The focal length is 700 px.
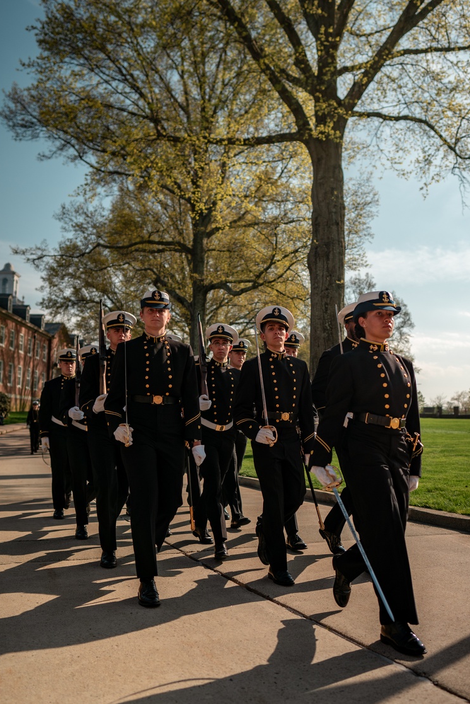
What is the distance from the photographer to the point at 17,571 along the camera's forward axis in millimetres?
6118

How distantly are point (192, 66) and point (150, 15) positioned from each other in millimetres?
5312

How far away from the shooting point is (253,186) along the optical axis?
2285 centimetres

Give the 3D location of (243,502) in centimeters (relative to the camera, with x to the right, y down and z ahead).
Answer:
(14, 239, 1097)

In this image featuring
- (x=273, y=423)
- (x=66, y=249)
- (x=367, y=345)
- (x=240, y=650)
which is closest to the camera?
(x=240, y=650)

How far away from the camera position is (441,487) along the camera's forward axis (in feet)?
34.1

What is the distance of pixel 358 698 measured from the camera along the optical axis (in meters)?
3.28

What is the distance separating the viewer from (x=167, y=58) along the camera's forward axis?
958 inches

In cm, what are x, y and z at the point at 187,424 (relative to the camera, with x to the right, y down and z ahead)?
(-39, 61, 580)

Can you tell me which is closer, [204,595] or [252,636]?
[252,636]

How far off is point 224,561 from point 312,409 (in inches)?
65.8

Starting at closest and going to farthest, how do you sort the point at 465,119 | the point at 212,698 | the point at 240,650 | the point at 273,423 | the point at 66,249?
the point at 212,698
the point at 240,650
the point at 273,423
the point at 465,119
the point at 66,249

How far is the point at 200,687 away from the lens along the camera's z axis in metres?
3.42

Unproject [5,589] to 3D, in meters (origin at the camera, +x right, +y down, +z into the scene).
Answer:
(-1.79, 1.87, 5.48)

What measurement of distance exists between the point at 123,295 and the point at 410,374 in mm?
27811

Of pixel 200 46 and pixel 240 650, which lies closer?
pixel 240 650

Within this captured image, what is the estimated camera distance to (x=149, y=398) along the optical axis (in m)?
5.74

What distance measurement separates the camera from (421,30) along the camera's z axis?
1722 cm

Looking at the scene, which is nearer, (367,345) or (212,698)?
(212,698)

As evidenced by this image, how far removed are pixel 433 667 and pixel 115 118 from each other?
2057cm

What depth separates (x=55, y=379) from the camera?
33.0ft

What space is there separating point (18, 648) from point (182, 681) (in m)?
1.14

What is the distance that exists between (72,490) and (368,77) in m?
12.0
